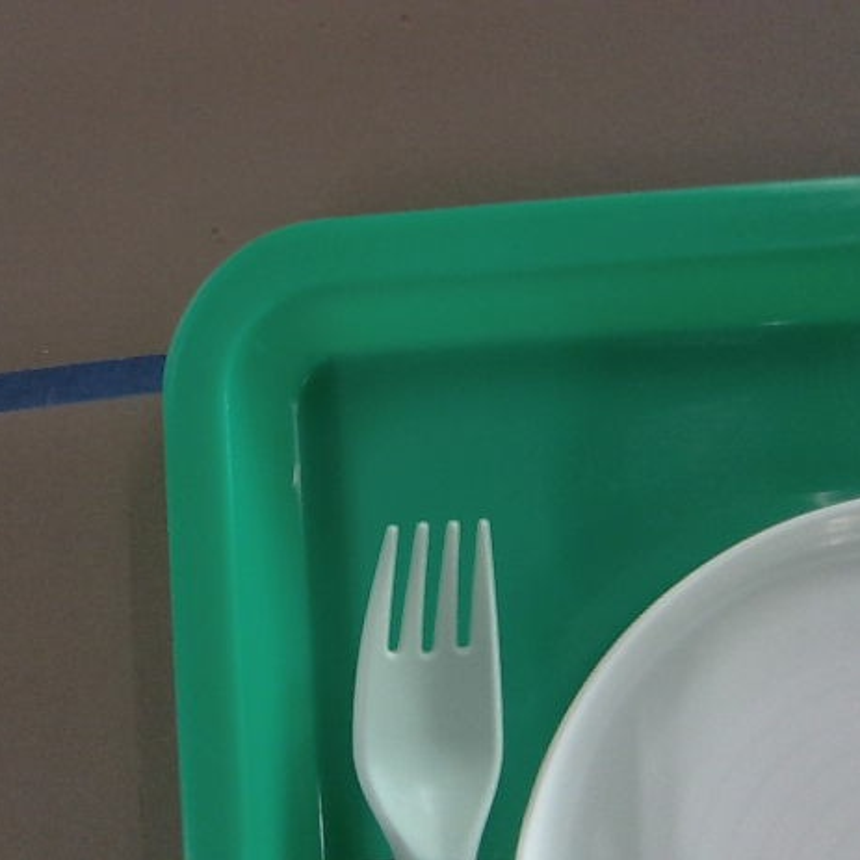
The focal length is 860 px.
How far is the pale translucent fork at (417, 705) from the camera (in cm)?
15.4
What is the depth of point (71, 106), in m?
0.222
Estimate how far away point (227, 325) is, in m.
0.182
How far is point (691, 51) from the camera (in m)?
0.211
